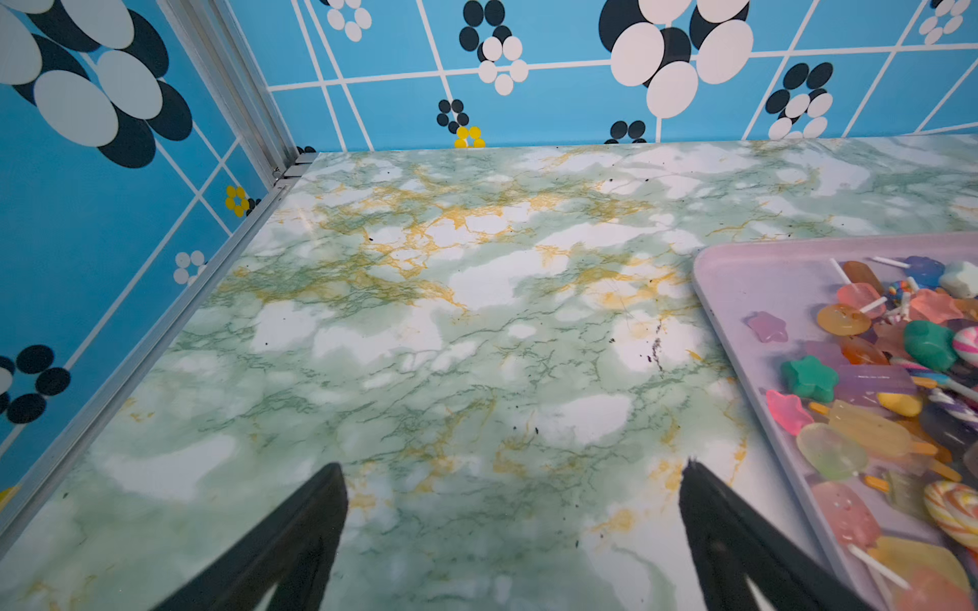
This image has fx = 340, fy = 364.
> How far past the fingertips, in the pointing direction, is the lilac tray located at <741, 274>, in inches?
6.4
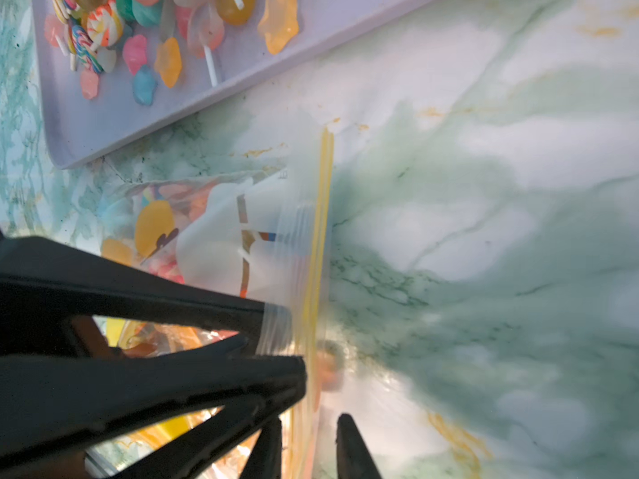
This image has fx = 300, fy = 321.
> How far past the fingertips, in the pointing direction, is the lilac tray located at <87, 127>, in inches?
7.7
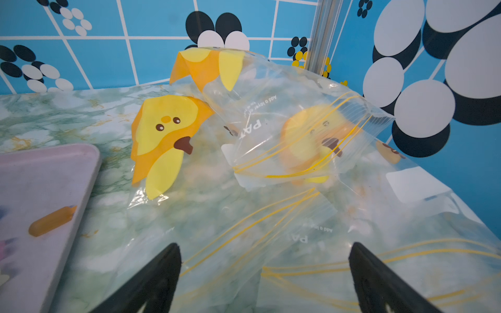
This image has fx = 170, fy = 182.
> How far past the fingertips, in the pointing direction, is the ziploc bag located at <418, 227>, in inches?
3.1
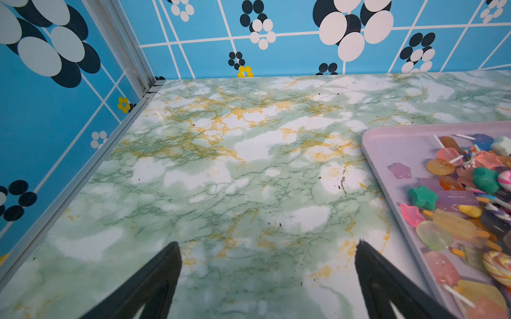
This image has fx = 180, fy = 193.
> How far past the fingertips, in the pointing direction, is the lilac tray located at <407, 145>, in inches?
6.2
